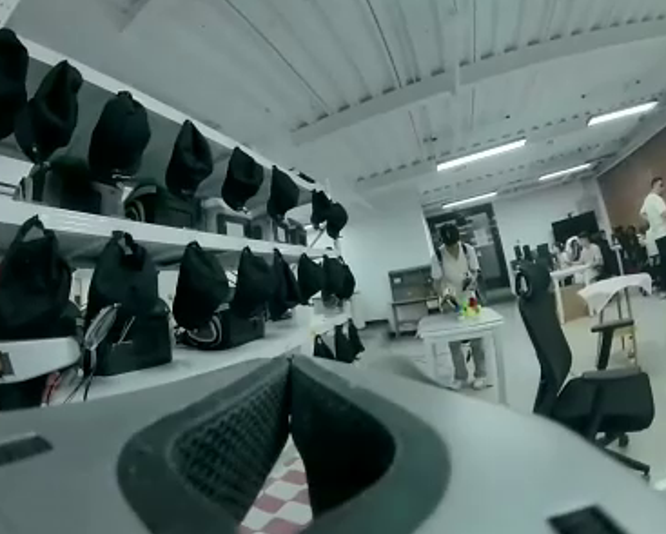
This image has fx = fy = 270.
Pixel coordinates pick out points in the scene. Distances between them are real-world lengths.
The spot at 265,86 is how far from the spot at 300,260? Answer: 161 cm.
The spot at 171,122 is how far from the spot at 202,253? Answer: 46 cm.
The spot at 253,68 is how far from the spot at 171,66? Answer: 62 cm.
300 cm — is the spot at 253,68 closer than that to the camera? (yes/no) Answer: Yes.
How far does the spot at 171,66 lie from the point of view of this shot? Answer: 141 cm.
The spot at 265,86 — depth? Answer: 191 cm.
